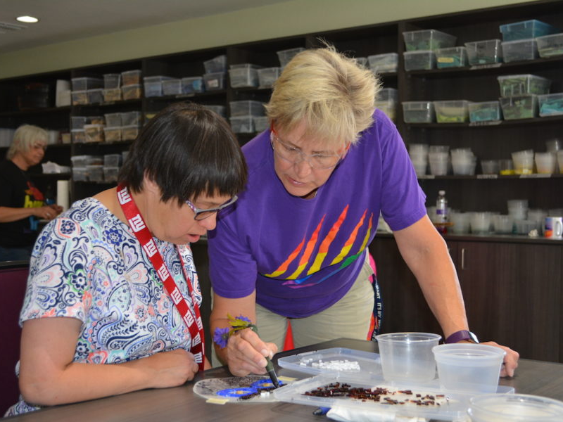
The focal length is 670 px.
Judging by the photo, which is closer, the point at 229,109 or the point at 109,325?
the point at 109,325

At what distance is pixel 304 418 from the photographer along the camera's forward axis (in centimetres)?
121

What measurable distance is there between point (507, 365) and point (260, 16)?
484 cm

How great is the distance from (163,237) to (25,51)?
7171 mm

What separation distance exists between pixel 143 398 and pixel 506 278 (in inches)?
122

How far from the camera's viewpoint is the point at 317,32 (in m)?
5.00

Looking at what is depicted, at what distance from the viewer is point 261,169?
178 centimetres

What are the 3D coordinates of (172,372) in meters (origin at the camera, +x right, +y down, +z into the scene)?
(-0.23, 0.35, 1.43)

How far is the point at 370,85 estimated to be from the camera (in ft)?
5.42

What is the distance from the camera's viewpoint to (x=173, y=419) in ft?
3.92

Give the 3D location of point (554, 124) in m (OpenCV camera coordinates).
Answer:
(1.78, -0.56, 4.33)

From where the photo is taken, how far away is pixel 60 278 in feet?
4.37

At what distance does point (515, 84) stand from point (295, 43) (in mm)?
1877

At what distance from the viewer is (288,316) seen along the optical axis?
82.0 inches

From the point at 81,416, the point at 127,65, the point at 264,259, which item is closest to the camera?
the point at 81,416

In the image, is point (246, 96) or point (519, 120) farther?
point (246, 96)

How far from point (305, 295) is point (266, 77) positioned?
362 centimetres

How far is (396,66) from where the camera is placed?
4.68 metres

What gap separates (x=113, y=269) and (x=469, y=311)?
10.3 ft

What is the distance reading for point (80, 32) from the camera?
6964 millimetres

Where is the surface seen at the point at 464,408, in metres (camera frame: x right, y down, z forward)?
(0.33, 0.35, 1.19)

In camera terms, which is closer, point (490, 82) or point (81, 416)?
point (81, 416)

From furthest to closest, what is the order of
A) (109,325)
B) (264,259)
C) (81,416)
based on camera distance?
1. (264,259)
2. (109,325)
3. (81,416)
